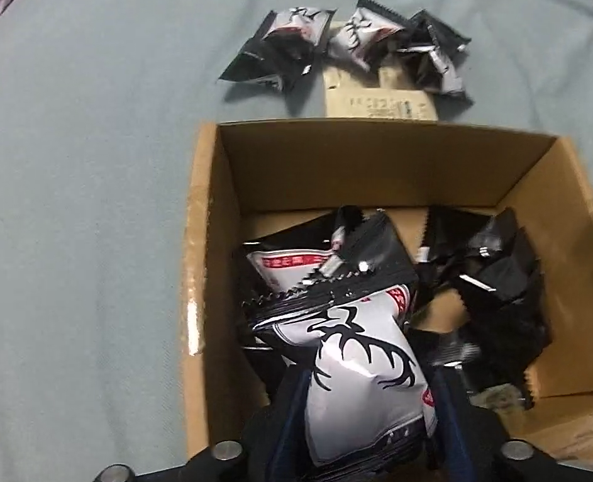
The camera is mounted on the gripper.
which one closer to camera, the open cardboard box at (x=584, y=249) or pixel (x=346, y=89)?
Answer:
The open cardboard box at (x=584, y=249)
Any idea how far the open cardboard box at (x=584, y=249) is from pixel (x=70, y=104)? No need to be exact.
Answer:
Around 38 centimetres
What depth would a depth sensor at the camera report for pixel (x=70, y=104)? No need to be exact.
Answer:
Around 28 centimetres
